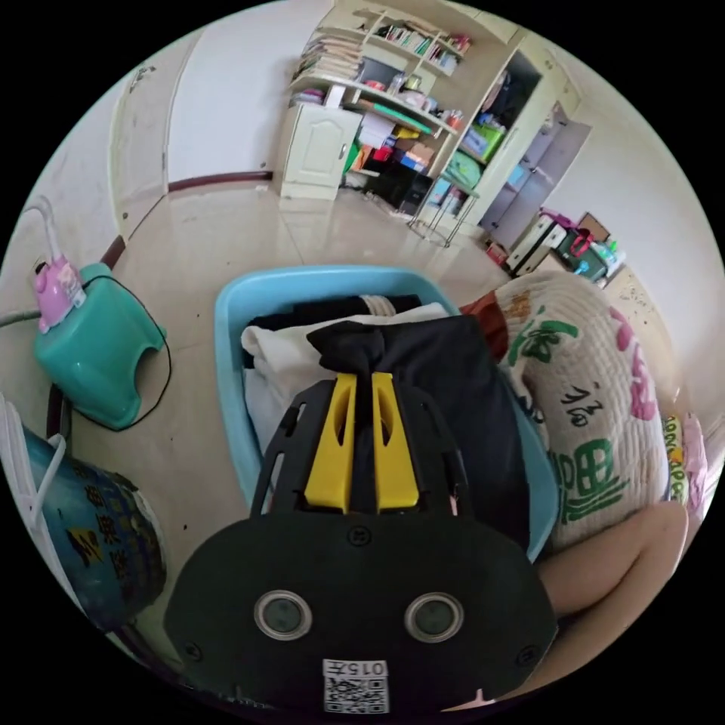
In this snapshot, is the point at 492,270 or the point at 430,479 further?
the point at 492,270

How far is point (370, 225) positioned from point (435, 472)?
1785mm

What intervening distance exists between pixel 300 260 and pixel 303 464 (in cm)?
110.9

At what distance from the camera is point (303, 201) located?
1371mm

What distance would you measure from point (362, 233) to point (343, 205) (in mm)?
530

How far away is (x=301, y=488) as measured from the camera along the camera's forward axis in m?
0.06

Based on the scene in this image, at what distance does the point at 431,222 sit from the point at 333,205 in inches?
44.89

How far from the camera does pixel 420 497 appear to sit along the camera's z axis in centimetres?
6.2

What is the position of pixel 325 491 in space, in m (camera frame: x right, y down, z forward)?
(-0.013, 0.040, 0.062)

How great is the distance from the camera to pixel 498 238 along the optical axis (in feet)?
7.31

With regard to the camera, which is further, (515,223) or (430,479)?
(515,223)

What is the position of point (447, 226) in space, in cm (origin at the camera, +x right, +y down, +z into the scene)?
(99.4, -170.2, 208.9)

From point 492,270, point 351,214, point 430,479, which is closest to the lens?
point 430,479

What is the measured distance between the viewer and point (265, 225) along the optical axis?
1.04m

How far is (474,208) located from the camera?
1.90 meters

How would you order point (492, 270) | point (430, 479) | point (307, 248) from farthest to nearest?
1. point (492, 270)
2. point (307, 248)
3. point (430, 479)

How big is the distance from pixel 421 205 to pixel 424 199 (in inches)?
2.59

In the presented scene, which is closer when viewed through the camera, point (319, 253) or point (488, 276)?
point (319, 253)

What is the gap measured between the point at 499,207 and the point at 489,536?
343.2 cm

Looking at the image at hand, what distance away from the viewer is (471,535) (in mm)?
43

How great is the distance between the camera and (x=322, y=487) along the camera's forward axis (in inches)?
2.50

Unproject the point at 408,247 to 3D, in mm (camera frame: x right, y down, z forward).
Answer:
(329, -915, 1420)

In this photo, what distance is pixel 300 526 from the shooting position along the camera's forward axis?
4.7 centimetres
